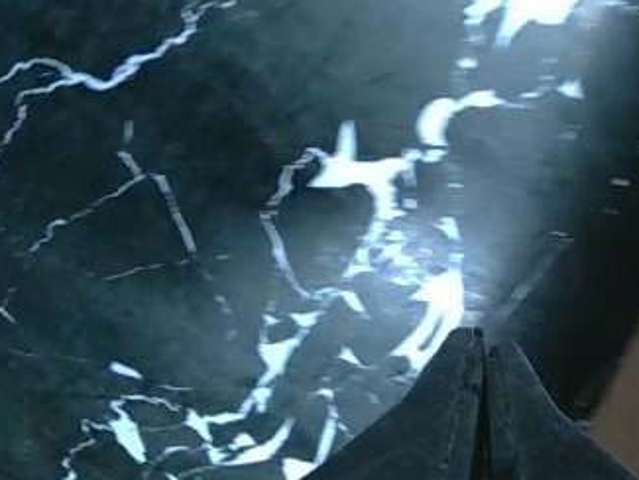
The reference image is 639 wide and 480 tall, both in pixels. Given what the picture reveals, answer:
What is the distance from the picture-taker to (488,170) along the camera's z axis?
0.174 m

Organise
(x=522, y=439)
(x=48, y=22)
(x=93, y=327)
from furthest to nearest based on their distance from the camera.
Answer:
(x=93, y=327) > (x=48, y=22) > (x=522, y=439)

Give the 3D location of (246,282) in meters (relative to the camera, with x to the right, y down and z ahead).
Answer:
(-0.014, 0.009, 0.180)

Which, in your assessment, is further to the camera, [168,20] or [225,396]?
[225,396]

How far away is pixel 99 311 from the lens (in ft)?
0.590

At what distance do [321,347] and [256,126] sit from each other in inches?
1.99

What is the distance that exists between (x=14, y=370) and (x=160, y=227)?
4.2 cm

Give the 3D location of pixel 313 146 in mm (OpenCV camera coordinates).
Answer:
(-1, -18, 170)

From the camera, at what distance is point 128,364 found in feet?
0.608

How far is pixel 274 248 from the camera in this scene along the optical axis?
0.582 feet

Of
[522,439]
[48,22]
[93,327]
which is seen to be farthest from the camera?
[93,327]

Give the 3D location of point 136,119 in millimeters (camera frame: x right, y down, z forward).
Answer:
(-32, -22, 165)

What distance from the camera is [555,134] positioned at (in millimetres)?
172

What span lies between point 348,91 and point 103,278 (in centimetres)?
6.0

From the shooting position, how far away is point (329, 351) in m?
0.188

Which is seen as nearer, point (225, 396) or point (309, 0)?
point (309, 0)

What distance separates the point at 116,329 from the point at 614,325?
0.358 ft

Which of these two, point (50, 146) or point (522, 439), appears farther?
point (50, 146)

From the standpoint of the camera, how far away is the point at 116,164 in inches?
6.62

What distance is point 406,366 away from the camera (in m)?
0.191

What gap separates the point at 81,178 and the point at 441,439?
100mm

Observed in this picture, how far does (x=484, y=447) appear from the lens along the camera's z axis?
0.314 feet

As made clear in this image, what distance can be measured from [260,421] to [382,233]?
0.051 meters
